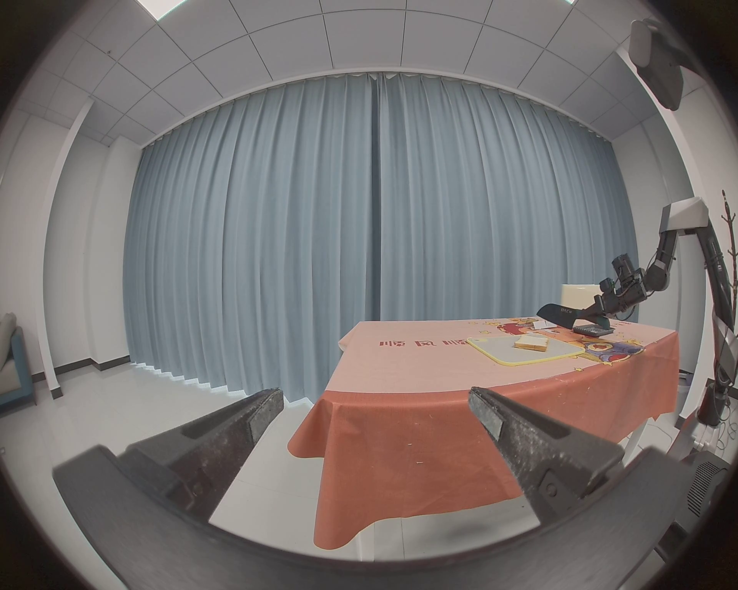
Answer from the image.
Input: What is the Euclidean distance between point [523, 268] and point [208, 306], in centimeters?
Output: 246.7
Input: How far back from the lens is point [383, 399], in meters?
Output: 0.237
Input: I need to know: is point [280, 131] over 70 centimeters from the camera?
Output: yes
